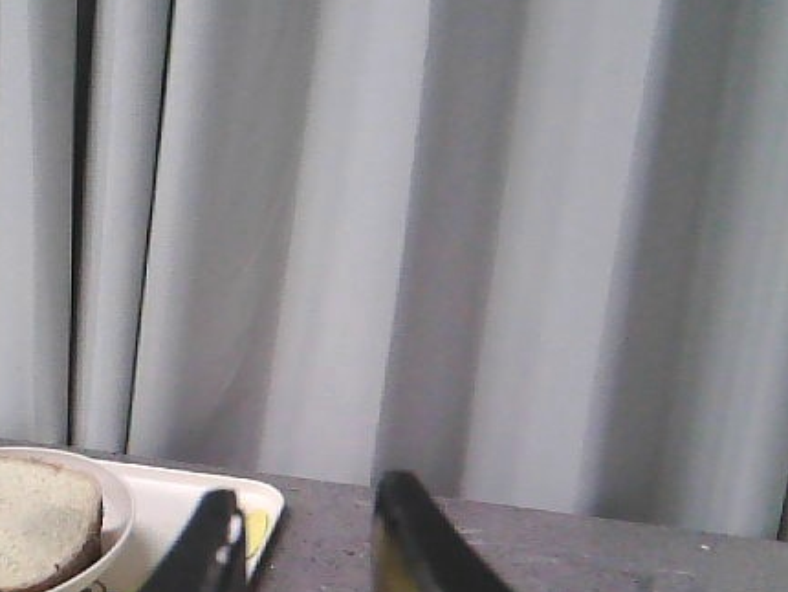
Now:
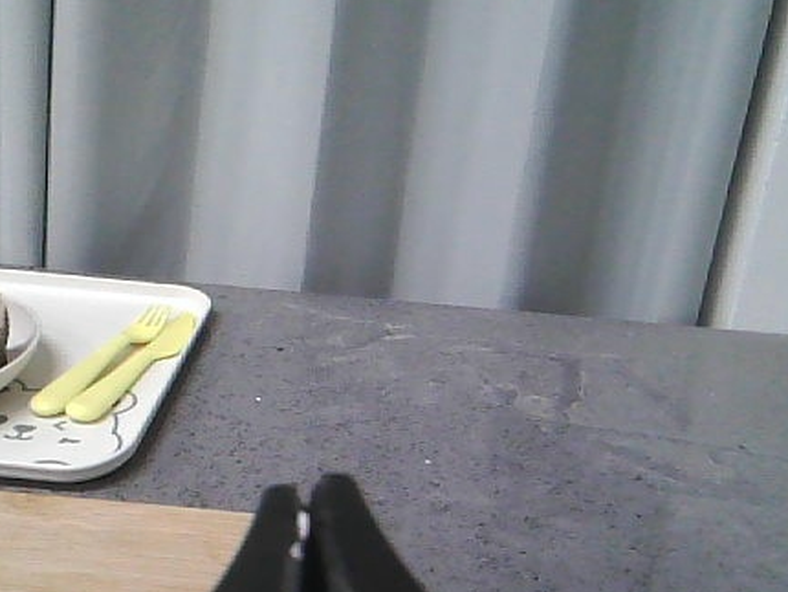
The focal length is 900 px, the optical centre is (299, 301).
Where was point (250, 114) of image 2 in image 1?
[326, 314]
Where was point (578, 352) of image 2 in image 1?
[652, 568]
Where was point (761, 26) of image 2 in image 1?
out of view
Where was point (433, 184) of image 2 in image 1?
[502, 385]
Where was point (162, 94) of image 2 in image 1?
[245, 293]
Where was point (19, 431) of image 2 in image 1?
out of view
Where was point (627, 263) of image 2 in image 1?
[701, 470]
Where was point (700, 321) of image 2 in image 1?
[780, 534]
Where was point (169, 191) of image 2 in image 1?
[247, 381]
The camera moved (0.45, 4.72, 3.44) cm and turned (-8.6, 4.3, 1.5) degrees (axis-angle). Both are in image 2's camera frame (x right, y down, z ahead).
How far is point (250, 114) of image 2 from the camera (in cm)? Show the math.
Same point in image 1: (326, 314)
Lens distortion: small
Corrected for the turn = (326, 314) rotated by (8.6, -4.3, -1.5) degrees = (257, 178)
Shift in y = 178 - 114 = 64 px
Pixels from centre = 178 - 301 = -123 px
Depth = (focal length · move down - pixels from centre · move ahead) / shift = (900 · 4.72 - (-123) · 3.44) / 64 = (4248 - (-423.12)) / 64 = 4671.12 / 64 = 73.0 cm
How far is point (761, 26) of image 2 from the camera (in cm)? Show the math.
Same point in image 1: out of view, so can't triangulate
Depth by eye ≈ 65.5 cm
